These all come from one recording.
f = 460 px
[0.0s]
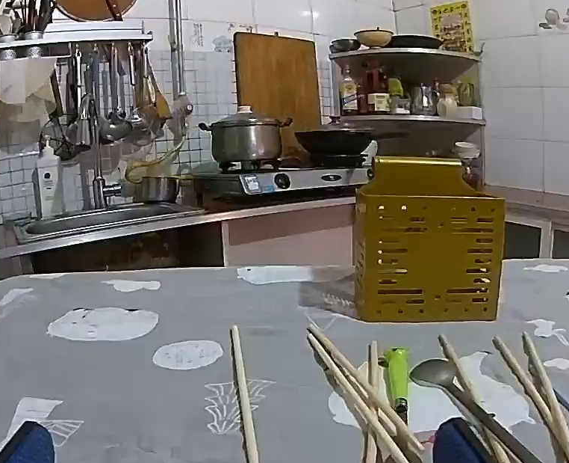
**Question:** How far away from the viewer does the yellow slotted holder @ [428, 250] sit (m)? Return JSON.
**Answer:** {"result_m": 0.45}

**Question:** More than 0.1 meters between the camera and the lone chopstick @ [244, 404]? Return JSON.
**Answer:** {"result": true}

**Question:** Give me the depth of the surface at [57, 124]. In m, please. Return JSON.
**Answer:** {"result_m": 1.46}

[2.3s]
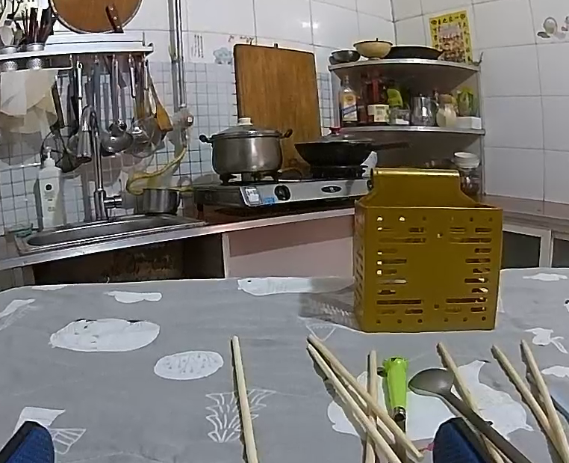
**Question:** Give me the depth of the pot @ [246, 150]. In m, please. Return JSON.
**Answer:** {"result_m": 1.54}

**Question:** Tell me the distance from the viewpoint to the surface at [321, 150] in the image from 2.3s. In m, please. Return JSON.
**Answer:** {"result_m": 1.76}

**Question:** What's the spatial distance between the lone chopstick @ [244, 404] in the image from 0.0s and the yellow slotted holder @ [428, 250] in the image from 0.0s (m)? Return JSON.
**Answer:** {"result_m": 0.25}

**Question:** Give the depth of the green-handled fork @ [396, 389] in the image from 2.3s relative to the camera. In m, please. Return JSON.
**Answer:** {"result_m": 0.33}

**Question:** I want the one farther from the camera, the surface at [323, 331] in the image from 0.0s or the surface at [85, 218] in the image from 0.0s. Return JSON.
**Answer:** {"result": "surface at [85, 218] in the image from 0.0s"}

